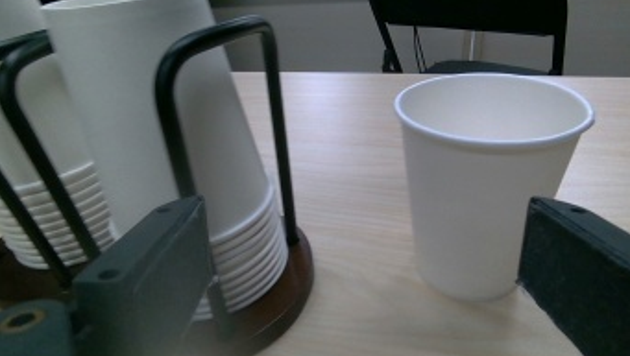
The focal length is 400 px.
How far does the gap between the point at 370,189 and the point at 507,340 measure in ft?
0.447

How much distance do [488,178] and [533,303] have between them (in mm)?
79

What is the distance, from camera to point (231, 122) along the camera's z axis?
0.524ft

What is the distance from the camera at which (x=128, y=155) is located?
0.145 m

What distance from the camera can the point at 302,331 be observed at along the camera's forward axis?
0.184 m

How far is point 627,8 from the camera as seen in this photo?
119.2cm

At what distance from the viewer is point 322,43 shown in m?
1.585

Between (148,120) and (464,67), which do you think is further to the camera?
(464,67)

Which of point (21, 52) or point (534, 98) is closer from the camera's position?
point (21, 52)

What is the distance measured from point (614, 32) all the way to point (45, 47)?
155.7cm

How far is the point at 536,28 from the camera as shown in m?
0.799

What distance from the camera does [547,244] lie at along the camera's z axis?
85 mm

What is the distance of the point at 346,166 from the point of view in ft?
1.019

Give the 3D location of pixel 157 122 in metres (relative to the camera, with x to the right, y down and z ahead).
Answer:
(-0.053, -0.019, 0.139)

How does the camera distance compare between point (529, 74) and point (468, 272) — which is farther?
point (529, 74)

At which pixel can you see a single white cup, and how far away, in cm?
[486,179], 14.5 cm

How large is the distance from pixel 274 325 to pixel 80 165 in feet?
0.429

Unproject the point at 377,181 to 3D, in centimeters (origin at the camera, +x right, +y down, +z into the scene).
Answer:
(4.5, 0.3, 28.7)
